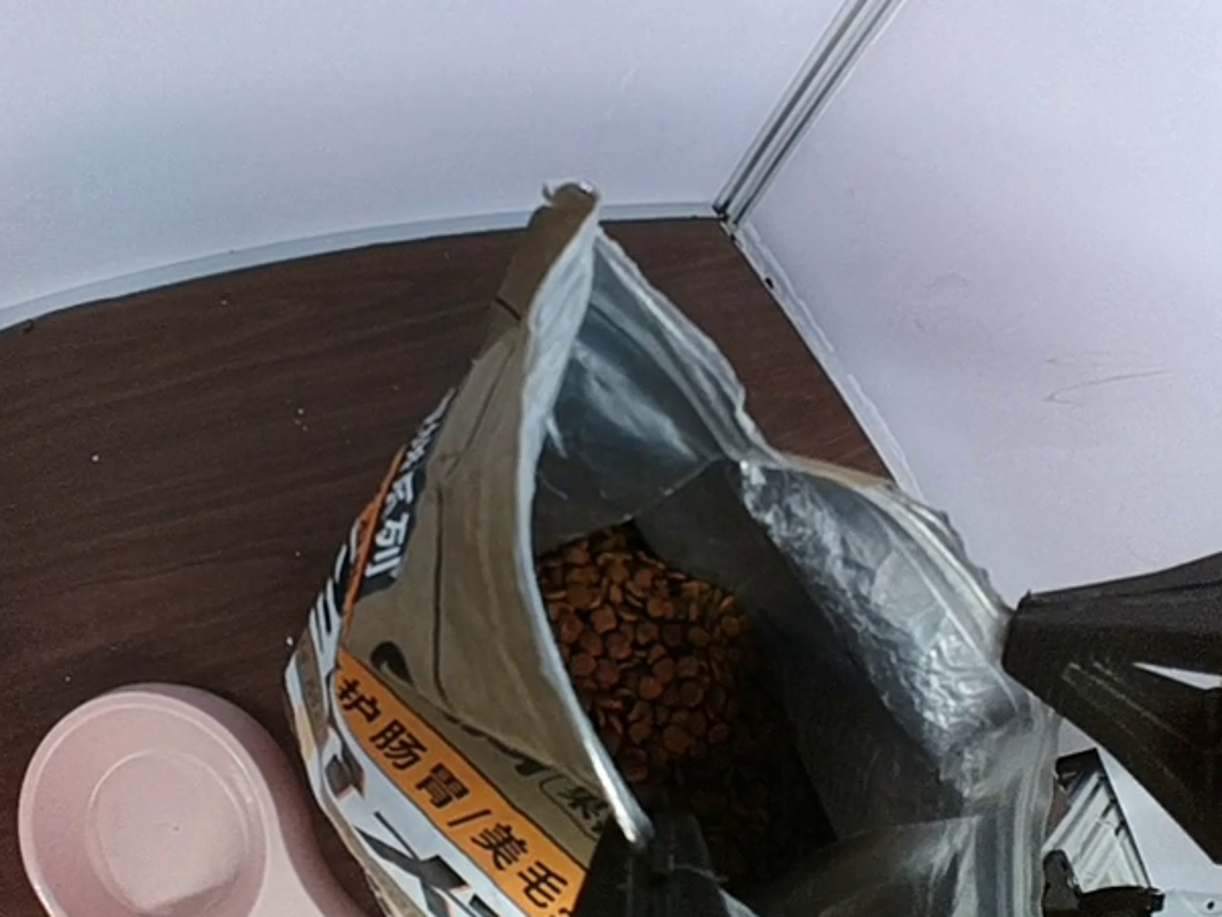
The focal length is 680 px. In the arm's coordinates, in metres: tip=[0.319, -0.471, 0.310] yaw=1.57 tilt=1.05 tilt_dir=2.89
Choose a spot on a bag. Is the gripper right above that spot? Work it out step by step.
Bag: pixel (464, 775)
Spot straight below the gripper: (434, 862)
Offset right in the picture ≈ -0.023 m, after correcting for the viewing angle (in raw pixels, the point is right of the landing spot)
Offset up in the picture ≈ 0.014 m
Picture right, in the arm's axes = (cos(yaw), sin(yaw)) = (cos(1.57), sin(1.57)) = (0.001, 1.000)
Picture up, in the arm's axes = (-sin(yaw), cos(yaw)) = (-1.000, 0.001)
Move = offset right * picture right + offset up * picture up = -0.023 * (0.001, 1.000) + 0.014 * (-1.000, 0.001) = (-0.014, -0.023) m
New position = tip + move = (0.319, -0.471) + (-0.014, -0.023) = (0.305, -0.494) m
Distance to move = sqrt((-0.014)^2 + (-0.023)^2) = 0.027 m
Lined up (within 0.02 m)? 0.027 >= 0.02, so no
